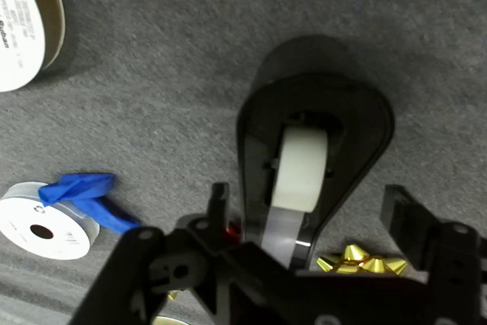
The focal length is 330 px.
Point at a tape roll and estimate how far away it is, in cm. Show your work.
Pixel: (54, 231)
Edge pixels: (5, 194), (84, 255)
Apparent size = sqrt((84 - 5)^2 + (255 - 194)^2) = 100 px
Real size: about 8.3 cm
Depth = focal length * real size / apparent size = 330 * 8.3 / 100 = 27.4 cm
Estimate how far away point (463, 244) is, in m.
0.107
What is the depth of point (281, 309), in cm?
7.3
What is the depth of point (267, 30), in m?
0.172
